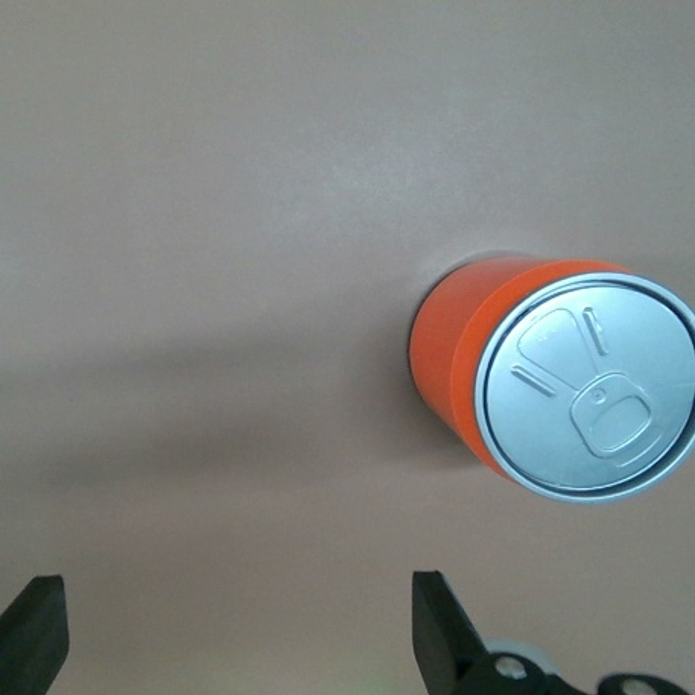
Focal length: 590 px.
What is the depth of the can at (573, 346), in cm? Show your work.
True size ≈ 16.4 cm
Edges: (508, 477), (614, 265)
Size in the image = √((614 - 508)² + (477 - 265)²) = 237 px
Distance = focal length · true size / size in the image = 590 · 16.4 / 237 = 40.8 cm
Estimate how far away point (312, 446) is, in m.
0.63
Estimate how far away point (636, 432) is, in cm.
41.6
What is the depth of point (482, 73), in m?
0.55
